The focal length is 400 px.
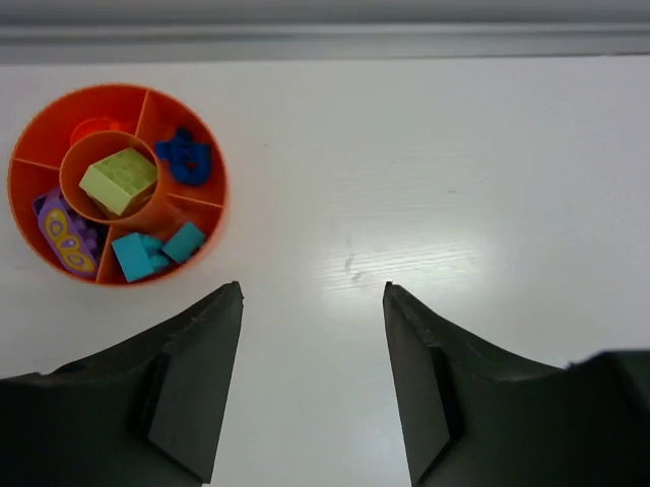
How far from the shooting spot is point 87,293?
36.0cm

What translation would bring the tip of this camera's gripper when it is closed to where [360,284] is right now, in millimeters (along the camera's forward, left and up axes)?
(259, -39, -23)

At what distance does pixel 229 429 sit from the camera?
0.38m

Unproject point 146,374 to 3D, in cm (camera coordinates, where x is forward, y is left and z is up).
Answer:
(7.6, 3.5, -2.5)

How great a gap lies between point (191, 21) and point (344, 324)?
35.2 centimetres

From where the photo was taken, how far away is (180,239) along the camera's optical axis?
321mm

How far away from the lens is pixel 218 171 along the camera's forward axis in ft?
1.07

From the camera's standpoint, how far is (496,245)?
0.44m

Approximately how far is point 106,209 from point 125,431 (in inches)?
9.51

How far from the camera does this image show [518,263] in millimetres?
444

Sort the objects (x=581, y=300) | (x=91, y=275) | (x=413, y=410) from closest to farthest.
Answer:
(x=413, y=410), (x=91, y=275), (x=581, y=300)

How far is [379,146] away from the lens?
0.42 metres

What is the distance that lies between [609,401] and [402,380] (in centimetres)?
8.5

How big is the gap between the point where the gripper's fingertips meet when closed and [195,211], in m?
0.20

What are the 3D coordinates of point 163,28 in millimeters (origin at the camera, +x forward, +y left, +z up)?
(406, 171, 222)

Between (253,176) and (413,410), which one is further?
(253,176)

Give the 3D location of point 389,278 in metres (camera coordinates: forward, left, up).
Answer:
(0.415, -0.063, -0.036)

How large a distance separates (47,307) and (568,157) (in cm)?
56.9

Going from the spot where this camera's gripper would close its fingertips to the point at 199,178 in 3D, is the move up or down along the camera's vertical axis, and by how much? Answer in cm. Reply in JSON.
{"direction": "up", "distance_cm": 7.4}

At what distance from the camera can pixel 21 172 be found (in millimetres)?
277

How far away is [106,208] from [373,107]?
11.06 inches

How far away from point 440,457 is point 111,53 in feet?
1.51

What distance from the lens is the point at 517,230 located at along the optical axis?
44.6cm

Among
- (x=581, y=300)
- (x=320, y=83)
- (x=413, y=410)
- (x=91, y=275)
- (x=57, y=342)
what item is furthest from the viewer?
(x=581, y=300)

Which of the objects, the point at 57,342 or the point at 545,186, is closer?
the point at 57,342

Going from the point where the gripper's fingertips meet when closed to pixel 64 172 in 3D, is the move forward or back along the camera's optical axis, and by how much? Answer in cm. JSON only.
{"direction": "forward", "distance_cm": 10.7}

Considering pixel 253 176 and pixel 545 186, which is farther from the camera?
pixel 545 186
